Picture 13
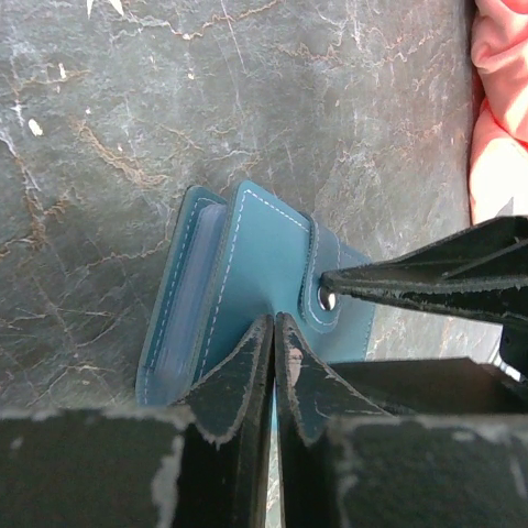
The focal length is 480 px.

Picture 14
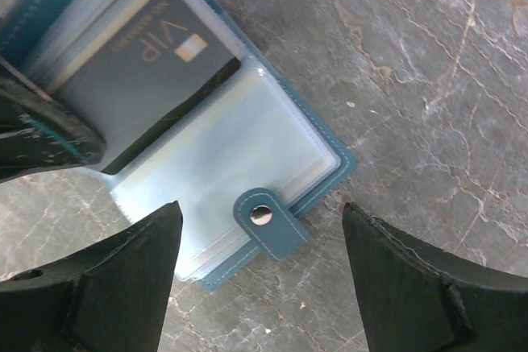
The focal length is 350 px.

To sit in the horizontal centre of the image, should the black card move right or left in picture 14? right
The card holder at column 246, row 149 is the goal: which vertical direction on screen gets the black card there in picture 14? down
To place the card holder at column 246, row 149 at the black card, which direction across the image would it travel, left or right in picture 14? left
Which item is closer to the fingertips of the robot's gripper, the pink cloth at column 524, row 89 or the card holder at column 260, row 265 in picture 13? card holder
